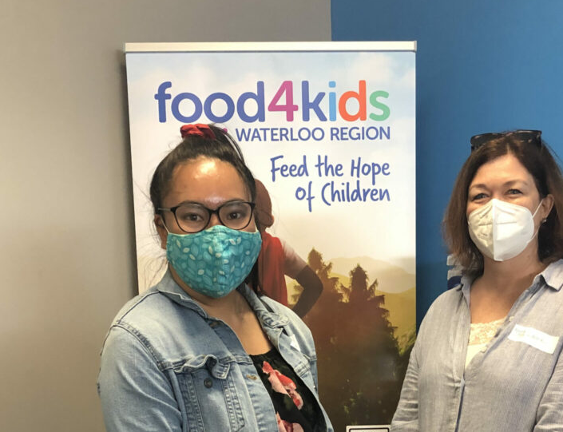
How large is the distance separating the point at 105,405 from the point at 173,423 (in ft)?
0.40

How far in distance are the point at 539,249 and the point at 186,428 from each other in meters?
1.07

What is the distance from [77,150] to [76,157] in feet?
0.09

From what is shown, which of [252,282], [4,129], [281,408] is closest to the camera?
[281,408]

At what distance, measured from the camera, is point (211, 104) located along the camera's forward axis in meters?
2.55

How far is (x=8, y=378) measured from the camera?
2359 millimetres

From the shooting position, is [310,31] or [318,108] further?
[310,31]

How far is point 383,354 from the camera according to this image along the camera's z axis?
2507 mm

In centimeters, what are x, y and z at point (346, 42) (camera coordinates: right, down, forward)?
(25, -67, 252)

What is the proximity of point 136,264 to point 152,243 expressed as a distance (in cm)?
20

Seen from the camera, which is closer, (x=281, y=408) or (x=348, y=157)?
(x=281, y=408)

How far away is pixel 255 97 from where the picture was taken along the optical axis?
2558 millimetres

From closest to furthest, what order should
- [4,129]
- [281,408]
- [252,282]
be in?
[281,408]
[252,282]
[4,129]

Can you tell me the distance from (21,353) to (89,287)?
0.35 metres

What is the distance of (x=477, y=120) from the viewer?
2.72 m

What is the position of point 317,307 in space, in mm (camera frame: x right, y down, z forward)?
(142, 363, 2529)

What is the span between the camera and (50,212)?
2497mm

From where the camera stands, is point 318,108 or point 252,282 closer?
point 252,282

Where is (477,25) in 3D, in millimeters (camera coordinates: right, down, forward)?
(823, -799, 2709)

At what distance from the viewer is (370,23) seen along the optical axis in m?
3.17

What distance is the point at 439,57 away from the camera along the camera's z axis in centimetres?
288

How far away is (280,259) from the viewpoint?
8.32 feet

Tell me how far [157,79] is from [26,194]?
65 centimetres
